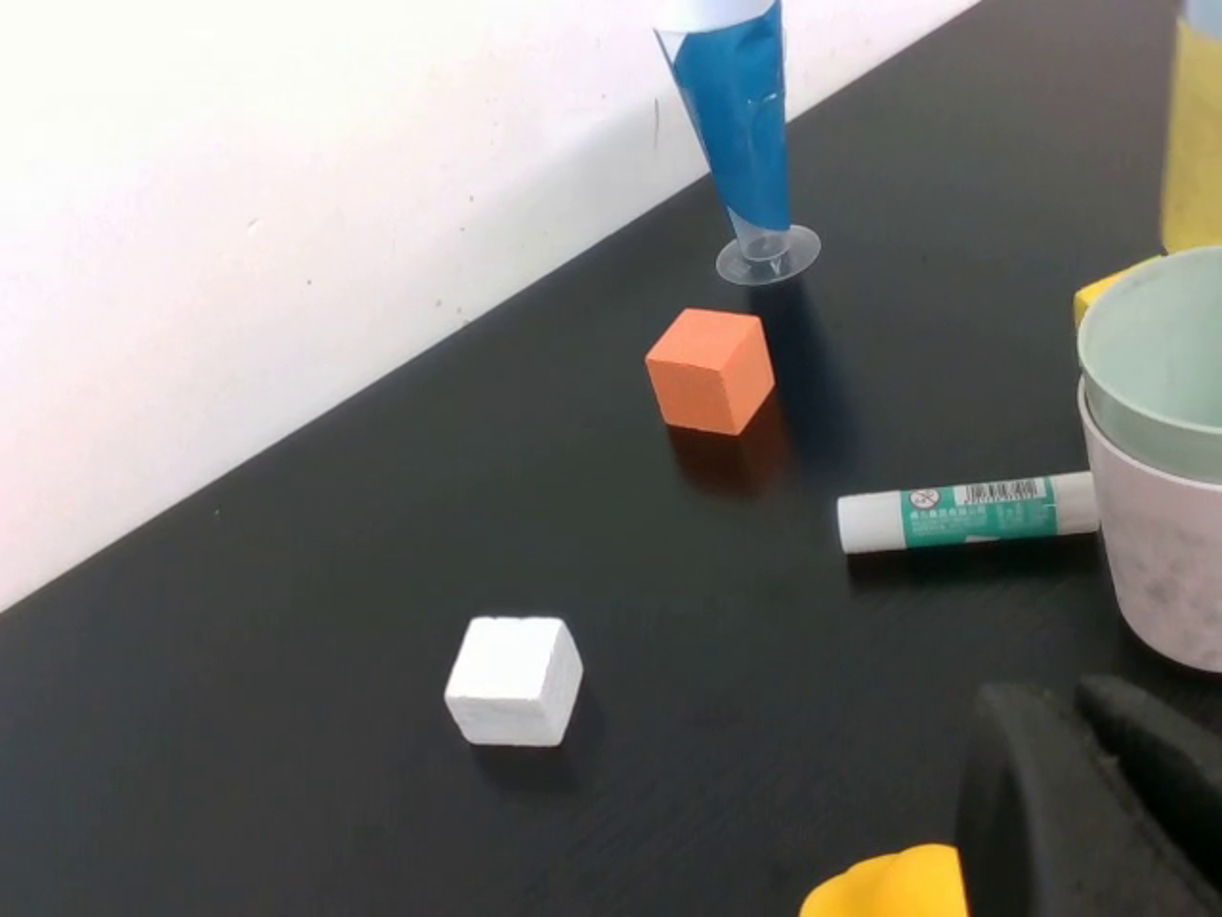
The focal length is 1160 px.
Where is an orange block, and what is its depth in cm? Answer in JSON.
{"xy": [711, 367], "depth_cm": 46.6}
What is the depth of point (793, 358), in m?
0.529
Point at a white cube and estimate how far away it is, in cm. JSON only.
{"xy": [516, 679], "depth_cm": 38.3}
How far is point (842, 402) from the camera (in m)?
0.493
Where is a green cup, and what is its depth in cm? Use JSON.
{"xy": [1152, 333], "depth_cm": 32.1}
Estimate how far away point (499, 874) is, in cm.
36.0
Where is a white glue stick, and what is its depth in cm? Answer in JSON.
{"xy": [1033, 507], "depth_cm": 38.4}
